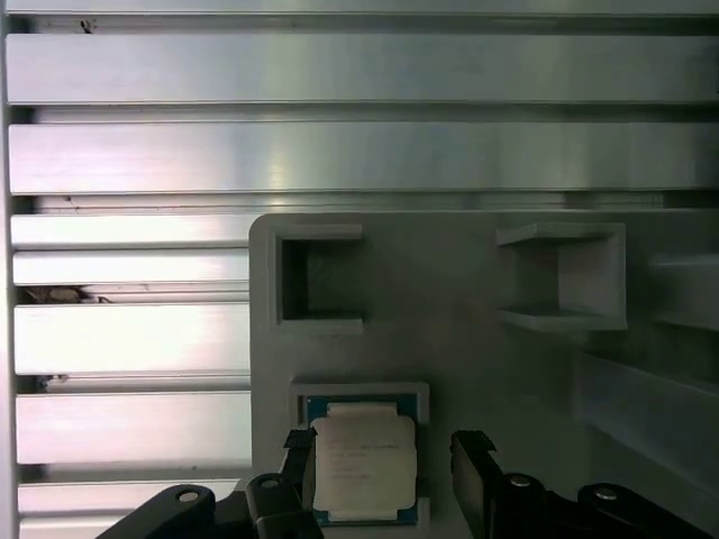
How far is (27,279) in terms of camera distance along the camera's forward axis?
0.641 feet

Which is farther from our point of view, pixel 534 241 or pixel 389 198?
pixel 389 198

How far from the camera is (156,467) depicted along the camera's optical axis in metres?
0.20

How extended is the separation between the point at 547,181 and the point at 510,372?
3.45 inches

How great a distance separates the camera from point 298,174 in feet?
0.65

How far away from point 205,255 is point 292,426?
0.08 metres

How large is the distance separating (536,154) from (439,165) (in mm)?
45

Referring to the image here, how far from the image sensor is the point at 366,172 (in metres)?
0.20

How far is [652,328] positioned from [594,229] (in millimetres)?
73

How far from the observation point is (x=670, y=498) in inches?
7.77

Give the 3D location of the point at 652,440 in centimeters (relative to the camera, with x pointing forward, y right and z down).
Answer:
(14.8, 9.9, 5.6)

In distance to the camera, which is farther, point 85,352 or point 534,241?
point 85,352

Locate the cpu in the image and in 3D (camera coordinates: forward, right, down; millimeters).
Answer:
(362,473), at (178, 1, 80)

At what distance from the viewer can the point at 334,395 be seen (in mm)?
181

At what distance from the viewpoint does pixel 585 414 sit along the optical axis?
0.622 feet

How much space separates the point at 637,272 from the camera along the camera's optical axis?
0.640 feet

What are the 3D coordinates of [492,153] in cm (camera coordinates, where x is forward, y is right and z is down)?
(20.0, 6.0, -5.5)
